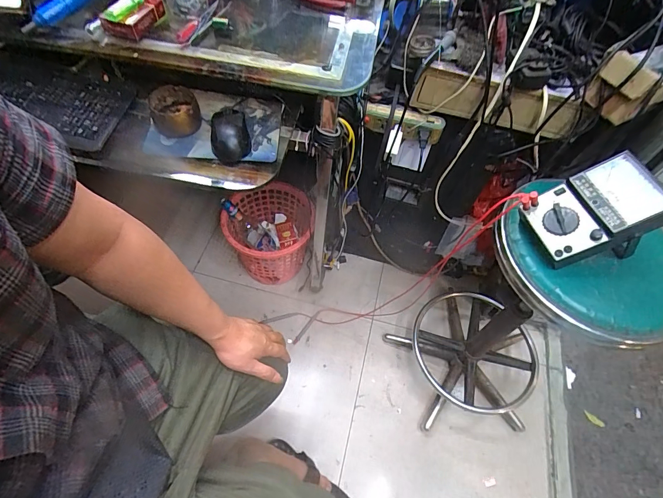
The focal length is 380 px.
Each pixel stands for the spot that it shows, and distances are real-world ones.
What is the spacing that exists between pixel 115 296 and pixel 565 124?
2.661 ft

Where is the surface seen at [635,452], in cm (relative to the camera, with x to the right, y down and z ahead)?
(97.7, 65.4, 121.3)

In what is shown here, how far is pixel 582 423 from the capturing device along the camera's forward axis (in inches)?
48.06

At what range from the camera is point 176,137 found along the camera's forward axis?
63.7cm

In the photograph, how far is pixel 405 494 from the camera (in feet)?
3.235

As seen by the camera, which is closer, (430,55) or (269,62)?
(269,62)

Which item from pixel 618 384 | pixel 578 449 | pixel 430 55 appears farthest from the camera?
pixel 618 384

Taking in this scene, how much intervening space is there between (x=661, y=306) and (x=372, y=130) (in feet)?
1.892

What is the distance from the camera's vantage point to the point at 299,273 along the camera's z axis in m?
1.237

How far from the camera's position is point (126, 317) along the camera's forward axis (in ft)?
1.788

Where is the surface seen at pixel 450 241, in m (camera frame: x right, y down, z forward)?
(0.317, -0.021, 1.006)

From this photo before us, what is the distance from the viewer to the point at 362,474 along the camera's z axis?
1000 mm

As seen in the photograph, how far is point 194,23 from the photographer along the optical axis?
0.625 metres

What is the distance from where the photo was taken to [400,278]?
4.315 ft

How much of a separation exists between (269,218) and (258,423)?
0.628 meters

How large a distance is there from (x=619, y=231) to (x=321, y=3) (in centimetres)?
69.1

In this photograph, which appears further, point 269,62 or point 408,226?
point 408,226

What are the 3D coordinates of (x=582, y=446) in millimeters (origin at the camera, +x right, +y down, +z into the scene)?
(790, 619, 1185)

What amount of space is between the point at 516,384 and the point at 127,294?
45.19 inches

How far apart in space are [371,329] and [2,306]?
1.021 metres

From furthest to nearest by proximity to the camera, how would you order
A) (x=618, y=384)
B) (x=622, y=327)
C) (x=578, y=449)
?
1. (x=618, y=384)
2. (x=578, y=449)
3. (x=622, y=327)

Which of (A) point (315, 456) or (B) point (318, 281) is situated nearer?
(A) point (315, 456)

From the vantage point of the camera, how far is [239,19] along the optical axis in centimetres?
79.1
